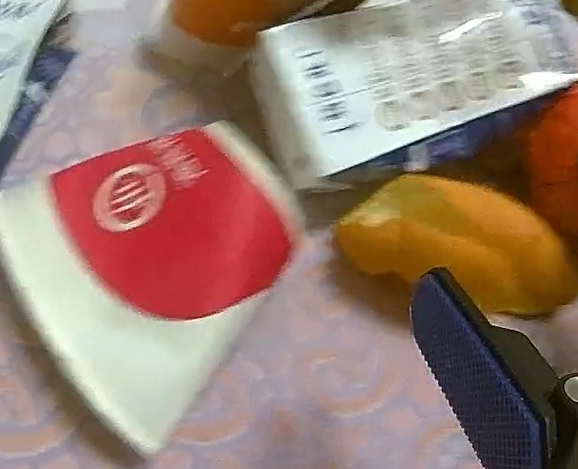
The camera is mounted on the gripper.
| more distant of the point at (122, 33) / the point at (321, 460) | The point at (122, 33). |
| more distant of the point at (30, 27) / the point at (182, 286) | The point at (30, 27). |
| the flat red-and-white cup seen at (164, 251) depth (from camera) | 14.6 cm. |
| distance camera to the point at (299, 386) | 16.1 cm. |
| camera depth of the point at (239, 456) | 14.4 cm. |
